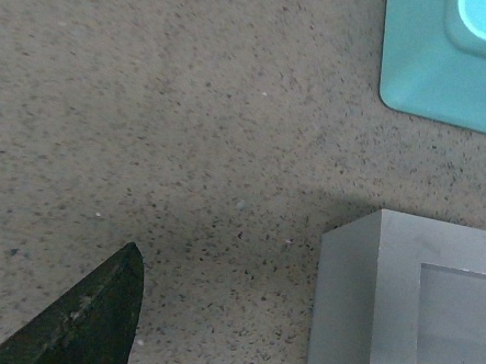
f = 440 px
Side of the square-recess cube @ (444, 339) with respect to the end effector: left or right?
My answer: right.
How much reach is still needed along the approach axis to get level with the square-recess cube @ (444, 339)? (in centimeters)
Roughly 5.4 centimeters.
